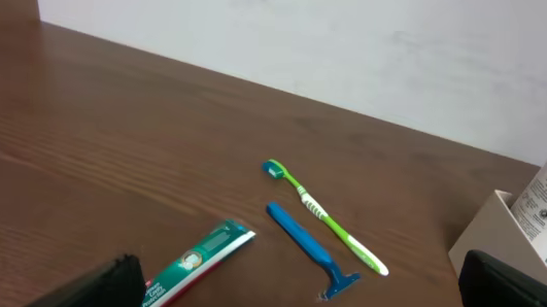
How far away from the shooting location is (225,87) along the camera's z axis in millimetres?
576

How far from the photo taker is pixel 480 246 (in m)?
0.304

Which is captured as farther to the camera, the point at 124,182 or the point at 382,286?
the point at 124,182

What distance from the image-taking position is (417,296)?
0.297 metres

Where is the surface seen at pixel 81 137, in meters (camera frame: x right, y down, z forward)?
(-0.215, -0.018, 0.388)

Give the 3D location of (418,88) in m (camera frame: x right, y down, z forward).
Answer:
(0.250, -0.113, 0.560)

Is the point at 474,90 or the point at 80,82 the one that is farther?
the point at 474,90

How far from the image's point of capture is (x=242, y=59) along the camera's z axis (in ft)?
1.974

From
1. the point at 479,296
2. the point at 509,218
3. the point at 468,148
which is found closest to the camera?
the point at 479,296

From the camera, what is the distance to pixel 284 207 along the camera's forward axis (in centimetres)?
36.0

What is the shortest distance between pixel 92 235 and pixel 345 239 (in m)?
0.226

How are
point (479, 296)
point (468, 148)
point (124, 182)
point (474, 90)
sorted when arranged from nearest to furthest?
1. point (479, 296)
2. point (124, 182)
3. point (474, 90)
4. point (468, 148)

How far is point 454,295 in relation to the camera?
0.306 metres

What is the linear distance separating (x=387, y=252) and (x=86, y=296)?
1.023ft

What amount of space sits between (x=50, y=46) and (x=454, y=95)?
2.225 feet

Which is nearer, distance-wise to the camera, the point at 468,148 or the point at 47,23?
the point at 468,148

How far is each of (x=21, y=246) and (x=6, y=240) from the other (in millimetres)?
13

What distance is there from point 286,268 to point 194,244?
84 mm

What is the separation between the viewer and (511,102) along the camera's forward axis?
1.767 feet

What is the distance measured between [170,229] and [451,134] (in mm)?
516

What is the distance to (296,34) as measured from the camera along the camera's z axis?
559 mm

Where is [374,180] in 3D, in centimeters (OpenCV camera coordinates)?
(13.4, 3.6, 43.7)

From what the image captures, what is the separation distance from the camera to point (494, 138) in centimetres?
57.8
